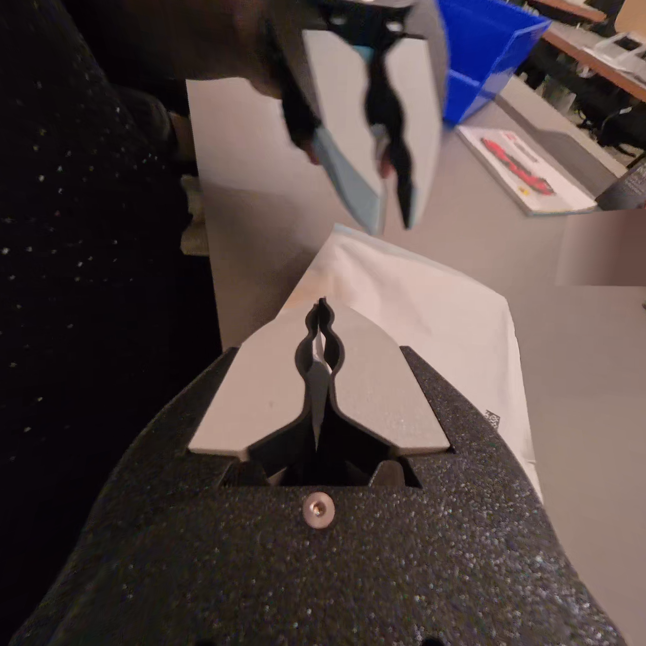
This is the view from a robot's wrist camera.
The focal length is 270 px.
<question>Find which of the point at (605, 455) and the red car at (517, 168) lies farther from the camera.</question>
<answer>The red car at (517, 168)</answer>
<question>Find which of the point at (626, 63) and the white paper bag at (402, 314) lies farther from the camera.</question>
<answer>The point at (626, 63)</answer>
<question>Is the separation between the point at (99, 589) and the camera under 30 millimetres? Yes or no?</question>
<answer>No</answer>
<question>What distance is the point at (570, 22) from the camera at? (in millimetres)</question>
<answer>Around 1741 millimetres</answer>
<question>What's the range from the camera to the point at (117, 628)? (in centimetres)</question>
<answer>Around 4 centimetres</answer>
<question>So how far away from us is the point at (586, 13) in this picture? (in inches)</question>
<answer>Around 66 inches</answer>
